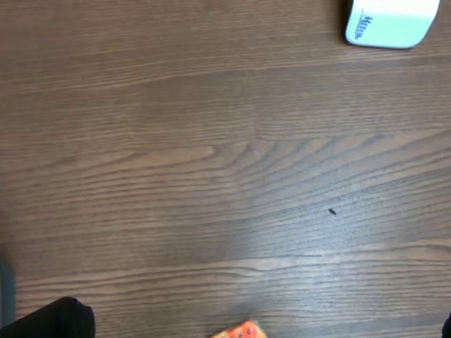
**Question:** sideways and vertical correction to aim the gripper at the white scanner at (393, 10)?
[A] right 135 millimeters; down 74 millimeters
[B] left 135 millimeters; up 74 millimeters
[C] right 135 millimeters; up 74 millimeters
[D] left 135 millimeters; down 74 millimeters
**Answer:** C

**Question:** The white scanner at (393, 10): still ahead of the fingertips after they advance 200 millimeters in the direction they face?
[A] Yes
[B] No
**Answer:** A

